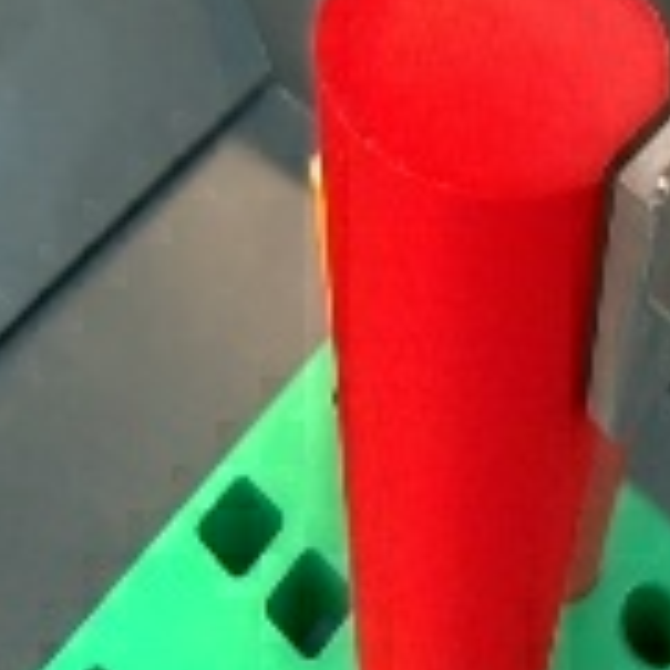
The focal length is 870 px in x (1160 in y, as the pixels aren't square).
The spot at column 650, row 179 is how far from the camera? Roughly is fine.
It's about 0.10 m away.

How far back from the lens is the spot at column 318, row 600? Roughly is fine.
That's 0.36 m.

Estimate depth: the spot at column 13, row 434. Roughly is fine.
About 0.44 m from the camera.

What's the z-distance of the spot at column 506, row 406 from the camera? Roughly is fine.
The depth is 0.13 m.

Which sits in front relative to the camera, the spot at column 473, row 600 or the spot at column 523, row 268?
The spot at column 523, row 268 is closer.

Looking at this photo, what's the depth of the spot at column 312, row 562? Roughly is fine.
Close to 0.34 m.

